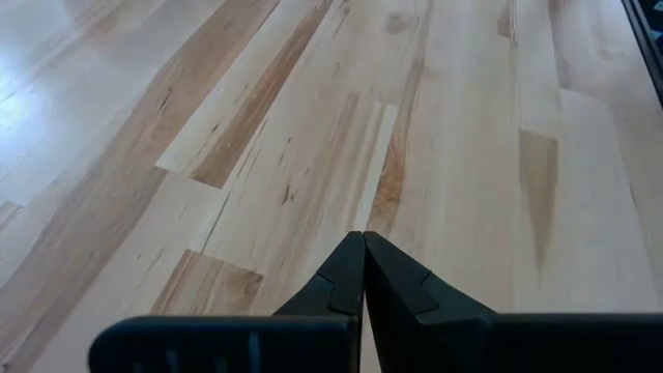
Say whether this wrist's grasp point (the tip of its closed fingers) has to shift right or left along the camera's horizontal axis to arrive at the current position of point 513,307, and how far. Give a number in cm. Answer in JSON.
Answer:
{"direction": "right", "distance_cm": 8.8}

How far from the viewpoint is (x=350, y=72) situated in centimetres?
26.9

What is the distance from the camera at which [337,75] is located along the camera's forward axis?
265 mm

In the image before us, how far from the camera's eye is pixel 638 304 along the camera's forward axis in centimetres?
19.2

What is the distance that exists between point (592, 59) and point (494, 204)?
23.2 centimetres

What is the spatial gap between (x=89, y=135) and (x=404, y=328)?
0.23 metres

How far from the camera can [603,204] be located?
0.753 feet

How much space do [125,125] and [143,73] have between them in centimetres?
5.1

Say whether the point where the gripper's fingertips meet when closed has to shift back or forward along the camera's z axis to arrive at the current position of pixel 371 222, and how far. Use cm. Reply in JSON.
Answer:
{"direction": "forward", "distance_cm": 8.9}

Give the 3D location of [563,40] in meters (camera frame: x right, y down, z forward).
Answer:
(0.234, -0.152, 0.339)

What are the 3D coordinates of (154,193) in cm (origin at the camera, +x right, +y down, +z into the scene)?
(-10.2, 0.2, 19.0)

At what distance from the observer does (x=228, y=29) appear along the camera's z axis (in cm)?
27.9

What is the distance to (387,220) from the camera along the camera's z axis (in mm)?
201

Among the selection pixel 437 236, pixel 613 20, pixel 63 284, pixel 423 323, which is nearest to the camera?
pixel 423 323

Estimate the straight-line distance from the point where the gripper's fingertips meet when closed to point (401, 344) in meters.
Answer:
0.04

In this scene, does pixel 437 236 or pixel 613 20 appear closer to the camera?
pixel 437 236

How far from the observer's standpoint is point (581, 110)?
0.28 meters

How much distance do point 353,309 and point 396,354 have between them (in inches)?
0.75

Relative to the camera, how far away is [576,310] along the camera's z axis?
0.609 ft

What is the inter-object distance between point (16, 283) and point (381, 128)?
22.0 centimetres

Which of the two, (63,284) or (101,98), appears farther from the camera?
(101,98)

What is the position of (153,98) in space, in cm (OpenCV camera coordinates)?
(-12.3, -6.2, 22.8)

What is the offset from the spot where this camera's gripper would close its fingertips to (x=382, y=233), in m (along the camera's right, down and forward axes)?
(0.018, 0.007, 0.086)

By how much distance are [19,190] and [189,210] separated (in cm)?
9.1

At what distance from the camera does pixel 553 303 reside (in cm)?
18.6

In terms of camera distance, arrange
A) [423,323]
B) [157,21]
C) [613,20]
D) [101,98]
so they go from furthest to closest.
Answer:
[613,20], [157,21], [101,98], [423,323]

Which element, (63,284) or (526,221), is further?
(526,221)
